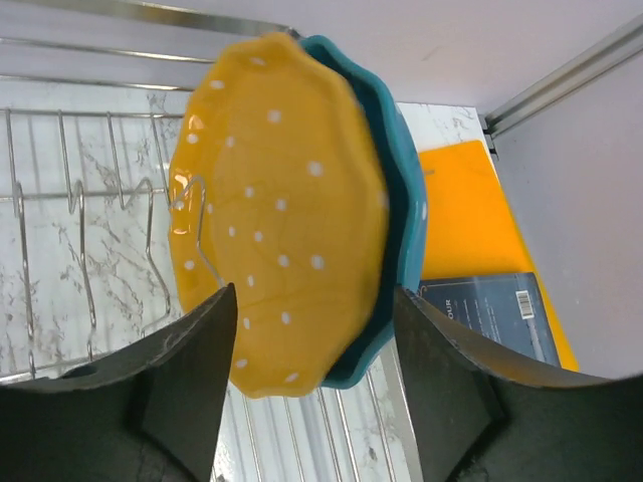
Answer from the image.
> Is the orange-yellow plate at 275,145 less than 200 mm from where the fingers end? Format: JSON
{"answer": true}
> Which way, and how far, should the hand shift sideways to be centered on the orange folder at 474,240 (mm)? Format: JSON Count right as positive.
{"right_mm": 181}
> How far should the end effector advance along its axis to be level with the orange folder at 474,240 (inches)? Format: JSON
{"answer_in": 8.3}
